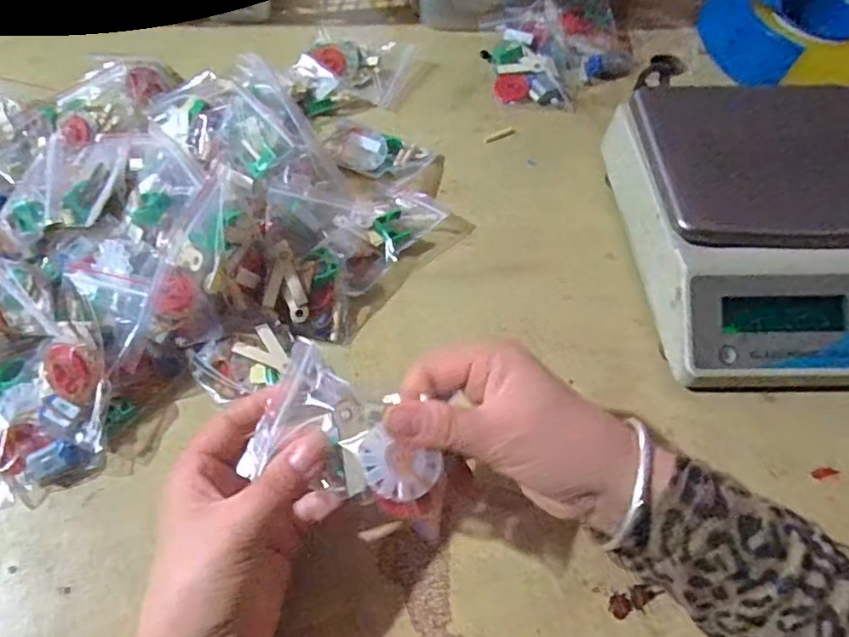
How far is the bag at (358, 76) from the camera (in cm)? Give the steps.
Endpoints: (287, 71), (409, 71)
True span ≈ 12.1 cm
Span in the image = 409 - 287 = 122 px
Focal length ≈ 570 px
Distance from the camera = focal length · true span / span in the image = 570 · 12.1 / 122 = 56.5 cm
